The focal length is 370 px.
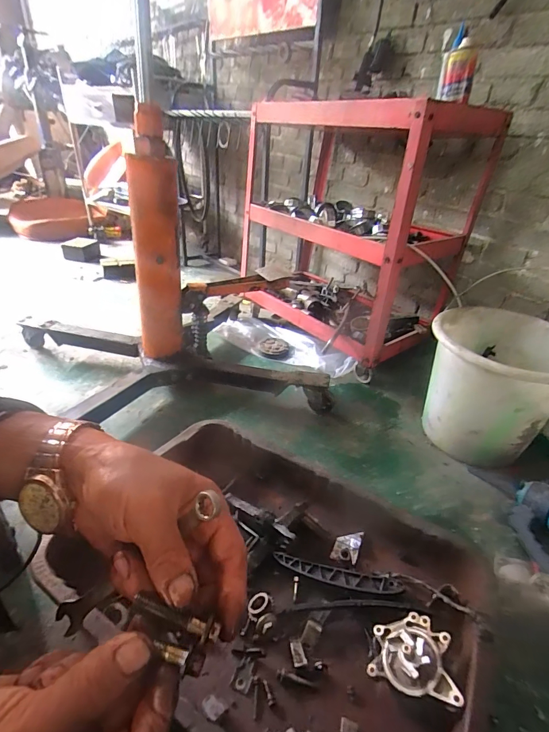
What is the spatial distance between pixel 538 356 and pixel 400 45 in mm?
1054

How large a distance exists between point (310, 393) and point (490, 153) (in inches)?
32.26

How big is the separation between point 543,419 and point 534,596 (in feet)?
1.193

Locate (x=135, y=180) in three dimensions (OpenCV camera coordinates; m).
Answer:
(-0.321, -0.428, 0.864)

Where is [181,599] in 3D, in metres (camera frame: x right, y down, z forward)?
(-0.050, 0.126, 0.198)

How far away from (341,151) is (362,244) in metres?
0.663

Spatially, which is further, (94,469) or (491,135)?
(491,135)

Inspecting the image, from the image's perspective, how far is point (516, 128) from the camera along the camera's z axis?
98.1 centimetres

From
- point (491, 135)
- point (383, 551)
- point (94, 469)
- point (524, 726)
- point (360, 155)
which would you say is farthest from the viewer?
point (360, 155)

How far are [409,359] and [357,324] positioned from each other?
0.202 metres

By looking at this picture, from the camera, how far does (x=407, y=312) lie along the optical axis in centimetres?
137.5

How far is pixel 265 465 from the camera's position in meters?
0.806

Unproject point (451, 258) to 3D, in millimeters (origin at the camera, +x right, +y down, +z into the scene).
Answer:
(539, -326, 1113)

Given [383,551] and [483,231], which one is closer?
[383,551]

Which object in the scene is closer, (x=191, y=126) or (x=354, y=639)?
(x=354, y=639)

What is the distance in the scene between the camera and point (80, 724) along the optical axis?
162mm

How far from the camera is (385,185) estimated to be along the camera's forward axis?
4.323 ft

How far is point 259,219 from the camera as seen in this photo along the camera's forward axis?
132.9 centimetres

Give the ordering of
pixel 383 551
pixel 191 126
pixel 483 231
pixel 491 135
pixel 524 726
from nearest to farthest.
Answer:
pixel 524 726 < pixel 383 551 < pixel 491 135 < pixel 483 231 < pixel 191 126

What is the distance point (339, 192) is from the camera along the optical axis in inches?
58.93

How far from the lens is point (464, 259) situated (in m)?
1.147

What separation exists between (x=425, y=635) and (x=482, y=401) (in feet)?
1.552

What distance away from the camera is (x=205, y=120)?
1464 millimetres
